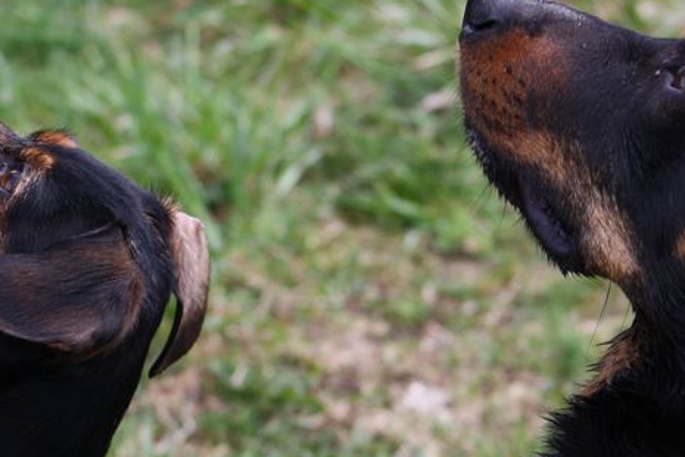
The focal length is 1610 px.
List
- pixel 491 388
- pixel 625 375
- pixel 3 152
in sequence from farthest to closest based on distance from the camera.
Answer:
pixel 491 388 → pixel 3 152 → pixel 625 375

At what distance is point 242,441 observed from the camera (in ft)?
16.0

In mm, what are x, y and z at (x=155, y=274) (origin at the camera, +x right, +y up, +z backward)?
(-378, -94, -3276)

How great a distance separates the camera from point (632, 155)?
301 cm

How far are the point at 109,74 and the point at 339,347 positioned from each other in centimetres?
143

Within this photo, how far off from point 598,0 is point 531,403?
1.99m

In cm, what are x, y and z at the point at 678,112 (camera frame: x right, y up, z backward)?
(62, 21, -298)

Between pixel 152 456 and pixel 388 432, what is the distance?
74 cm

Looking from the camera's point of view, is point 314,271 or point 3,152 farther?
point 314,271

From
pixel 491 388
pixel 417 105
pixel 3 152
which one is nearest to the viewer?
pixel 3 152

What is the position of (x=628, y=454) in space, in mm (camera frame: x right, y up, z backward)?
(512, -404, -2864)

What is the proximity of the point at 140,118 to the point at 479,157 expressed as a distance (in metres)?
2.64

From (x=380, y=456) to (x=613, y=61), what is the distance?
6.40 ft

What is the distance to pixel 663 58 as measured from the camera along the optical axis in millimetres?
3106

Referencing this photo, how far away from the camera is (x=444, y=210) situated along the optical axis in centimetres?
577

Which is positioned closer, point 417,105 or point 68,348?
point 68,348

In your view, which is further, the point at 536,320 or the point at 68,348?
the point at 536,320

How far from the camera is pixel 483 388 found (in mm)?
5195

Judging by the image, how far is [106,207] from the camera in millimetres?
3303

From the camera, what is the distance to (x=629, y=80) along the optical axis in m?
3.11

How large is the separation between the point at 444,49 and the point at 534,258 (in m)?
0.99

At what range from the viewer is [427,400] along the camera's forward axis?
5.12 metres

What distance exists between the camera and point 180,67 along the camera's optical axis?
611cm
